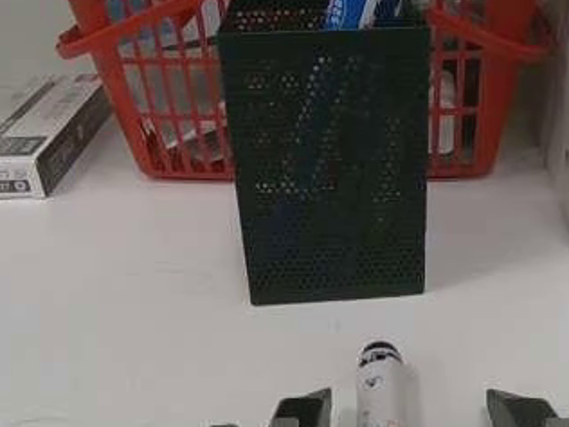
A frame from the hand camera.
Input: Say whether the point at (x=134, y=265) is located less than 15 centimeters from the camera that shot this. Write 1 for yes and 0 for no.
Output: 0
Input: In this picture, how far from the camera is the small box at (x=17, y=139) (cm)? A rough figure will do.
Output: Approximately 41 centimeters.
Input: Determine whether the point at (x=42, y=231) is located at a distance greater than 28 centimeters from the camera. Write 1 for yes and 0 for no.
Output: 1
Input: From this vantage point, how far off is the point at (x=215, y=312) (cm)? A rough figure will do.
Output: Approximately 29 centimeters.
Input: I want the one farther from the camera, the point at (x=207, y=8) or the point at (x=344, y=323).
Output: The point at (x=207, y=8).
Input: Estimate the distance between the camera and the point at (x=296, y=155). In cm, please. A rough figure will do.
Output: Approximately 26 centimeters.
